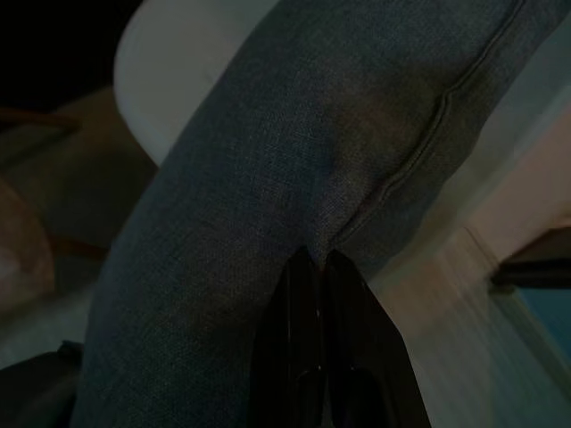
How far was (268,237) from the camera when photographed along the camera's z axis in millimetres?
111

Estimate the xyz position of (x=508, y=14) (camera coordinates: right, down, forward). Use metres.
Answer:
(0.077, -0.067, 0.124)

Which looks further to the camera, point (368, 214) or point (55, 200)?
point (55, 200)

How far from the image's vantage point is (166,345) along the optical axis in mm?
106

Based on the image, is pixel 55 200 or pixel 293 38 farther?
pixel 55 200

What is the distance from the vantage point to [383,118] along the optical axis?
0.113 metres

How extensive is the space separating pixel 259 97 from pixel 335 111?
27 mm

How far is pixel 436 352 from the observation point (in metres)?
0.653

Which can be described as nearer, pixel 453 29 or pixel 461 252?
pixel 453 29

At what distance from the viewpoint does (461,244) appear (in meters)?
0.718

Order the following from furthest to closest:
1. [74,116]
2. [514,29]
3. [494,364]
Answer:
[74,116] > [494,364] > [514,29]

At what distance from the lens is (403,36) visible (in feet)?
0.392

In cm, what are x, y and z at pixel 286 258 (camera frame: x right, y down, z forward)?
(0.0, 1.4, 10.8)

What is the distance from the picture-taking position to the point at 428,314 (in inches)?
26.51

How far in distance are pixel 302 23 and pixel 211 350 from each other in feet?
0.361

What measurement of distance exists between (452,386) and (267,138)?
689mm

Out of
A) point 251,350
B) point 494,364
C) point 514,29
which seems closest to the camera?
point 251,350

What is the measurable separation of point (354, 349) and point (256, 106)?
8.5cm

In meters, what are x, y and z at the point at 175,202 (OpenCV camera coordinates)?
(-0.037, -0.002, 0.122)

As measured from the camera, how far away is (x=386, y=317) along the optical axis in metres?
0.081

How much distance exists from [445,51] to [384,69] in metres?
0.022

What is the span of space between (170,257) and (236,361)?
38 millimetres

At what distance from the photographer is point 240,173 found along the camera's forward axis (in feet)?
0.380
